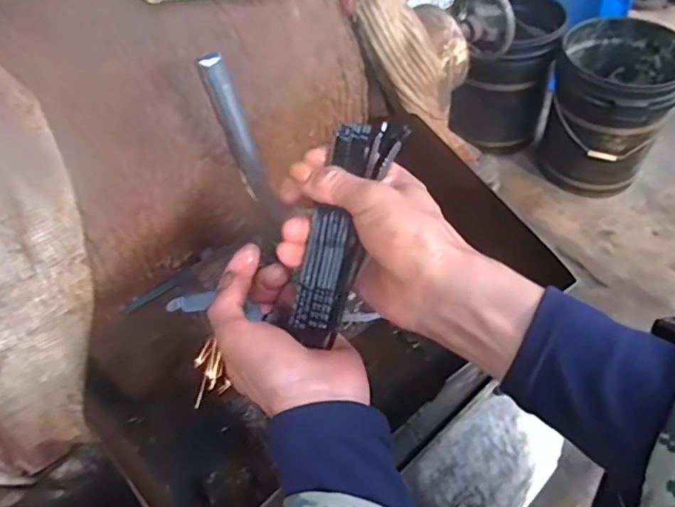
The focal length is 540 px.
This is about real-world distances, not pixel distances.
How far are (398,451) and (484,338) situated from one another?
24.7 centimetres

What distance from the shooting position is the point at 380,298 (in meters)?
0.32

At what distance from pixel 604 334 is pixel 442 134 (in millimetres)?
432

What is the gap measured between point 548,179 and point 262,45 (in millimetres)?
1552

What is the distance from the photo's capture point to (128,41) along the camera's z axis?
17.53 inches

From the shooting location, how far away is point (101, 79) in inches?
16.77

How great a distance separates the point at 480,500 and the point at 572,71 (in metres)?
1.31

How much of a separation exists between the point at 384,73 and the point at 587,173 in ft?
4.53

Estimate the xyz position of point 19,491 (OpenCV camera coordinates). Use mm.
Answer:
(-292, 218, 505)

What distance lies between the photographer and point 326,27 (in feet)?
1.84

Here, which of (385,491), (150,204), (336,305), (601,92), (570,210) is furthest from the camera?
(570,210)

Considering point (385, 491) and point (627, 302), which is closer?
point (385, 491)

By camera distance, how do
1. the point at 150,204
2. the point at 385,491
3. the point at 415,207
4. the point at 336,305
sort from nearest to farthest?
the point at 385,491, the point at 415,207, the point at 336,305, the point at 150,204

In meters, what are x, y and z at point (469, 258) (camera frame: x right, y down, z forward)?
(0.073, 0.003, 0.297)

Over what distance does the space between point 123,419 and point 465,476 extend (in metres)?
0.36

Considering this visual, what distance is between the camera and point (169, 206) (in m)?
0.47

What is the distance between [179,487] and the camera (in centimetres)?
55.3

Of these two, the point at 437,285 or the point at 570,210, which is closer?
the point at 437,285

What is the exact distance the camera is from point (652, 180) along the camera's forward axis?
196.6cm

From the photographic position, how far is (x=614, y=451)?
273 millimetres

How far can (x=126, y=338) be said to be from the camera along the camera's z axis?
549 millimetres

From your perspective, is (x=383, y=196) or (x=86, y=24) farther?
(x=86, y=24)

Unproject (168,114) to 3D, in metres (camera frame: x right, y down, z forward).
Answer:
(-0.142, -0.117, 0.459)
